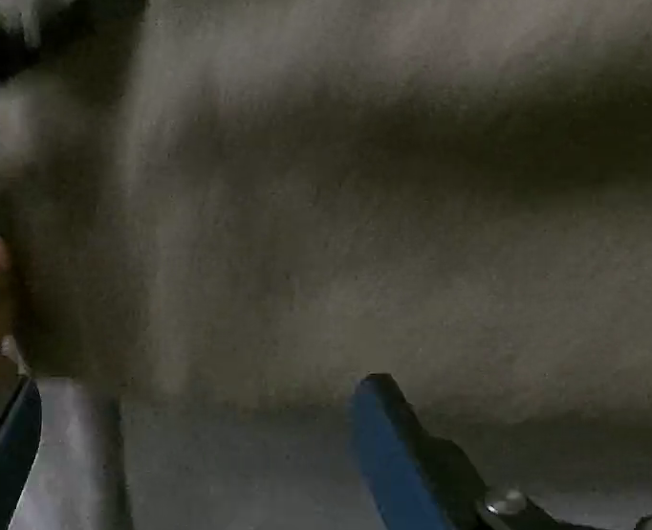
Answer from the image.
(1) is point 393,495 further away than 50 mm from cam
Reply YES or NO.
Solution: YES.
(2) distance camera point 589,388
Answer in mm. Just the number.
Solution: 116
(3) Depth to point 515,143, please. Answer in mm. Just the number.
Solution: 121
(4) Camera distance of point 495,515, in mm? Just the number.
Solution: 81
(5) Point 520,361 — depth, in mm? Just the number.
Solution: 126
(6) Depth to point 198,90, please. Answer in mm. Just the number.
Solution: 174
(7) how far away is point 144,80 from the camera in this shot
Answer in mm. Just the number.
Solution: 189
